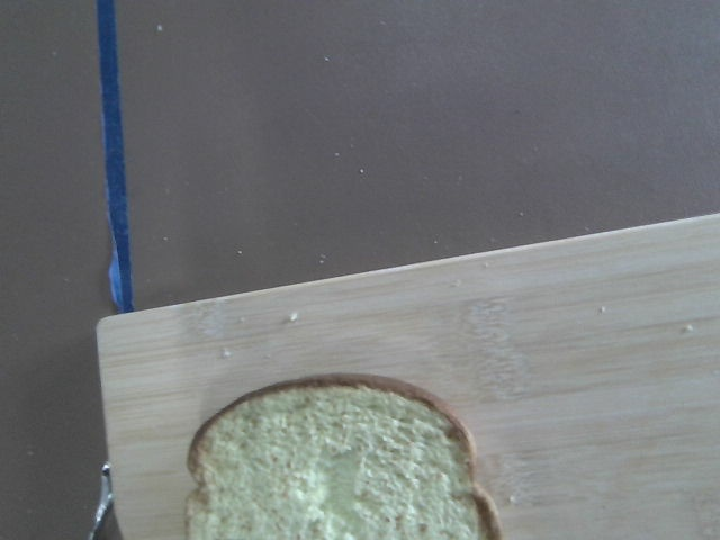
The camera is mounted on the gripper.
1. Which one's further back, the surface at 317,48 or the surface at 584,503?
surface at 317,48
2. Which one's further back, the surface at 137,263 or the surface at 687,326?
surface at 137,263
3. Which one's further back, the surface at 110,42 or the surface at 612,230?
surface at 110,42
